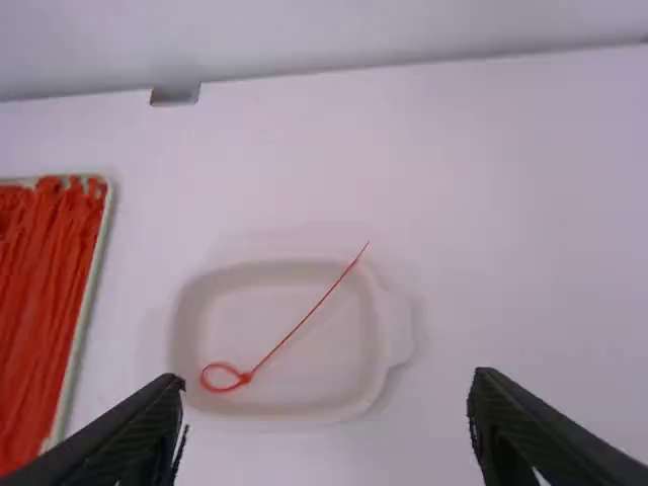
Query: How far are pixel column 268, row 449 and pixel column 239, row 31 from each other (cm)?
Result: Roughly 44.3 centimetres.
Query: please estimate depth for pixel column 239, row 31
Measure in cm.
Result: That's 45.7 centimetres.
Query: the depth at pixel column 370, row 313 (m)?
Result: It's about 0.349 metres away.
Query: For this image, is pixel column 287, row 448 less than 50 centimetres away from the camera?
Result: Yes.
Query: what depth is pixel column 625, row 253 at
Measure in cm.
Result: Roughly 36.4 centimetres from the viewpoint.
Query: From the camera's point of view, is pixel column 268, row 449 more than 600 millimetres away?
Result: No.
